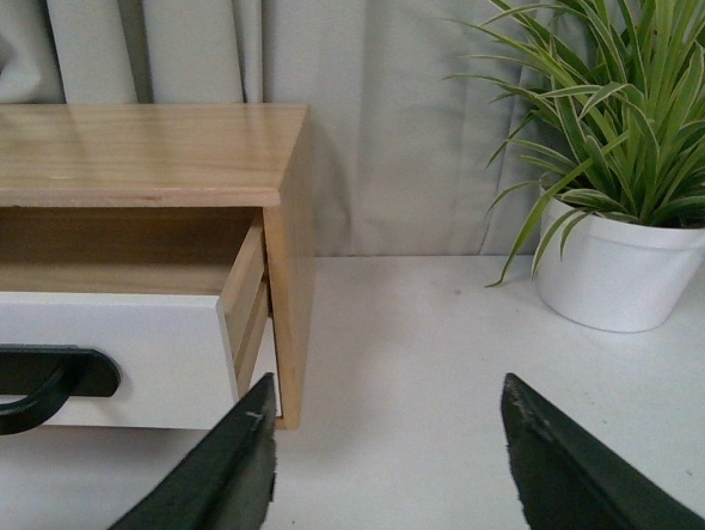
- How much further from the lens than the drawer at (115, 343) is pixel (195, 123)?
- 231 mm farther.
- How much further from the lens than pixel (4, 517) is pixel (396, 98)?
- 237 mm farther.
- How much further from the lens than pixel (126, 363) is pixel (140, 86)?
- 327 mm farther.
